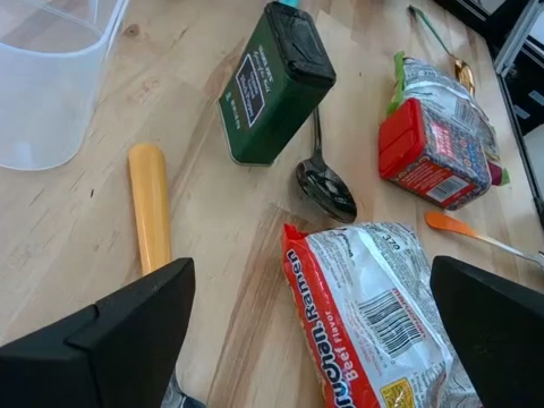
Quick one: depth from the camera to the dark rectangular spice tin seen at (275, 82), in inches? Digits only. 8.0
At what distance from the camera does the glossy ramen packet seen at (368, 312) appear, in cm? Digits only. 18.5
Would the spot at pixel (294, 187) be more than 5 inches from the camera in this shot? Yes
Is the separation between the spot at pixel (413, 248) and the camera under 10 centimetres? No
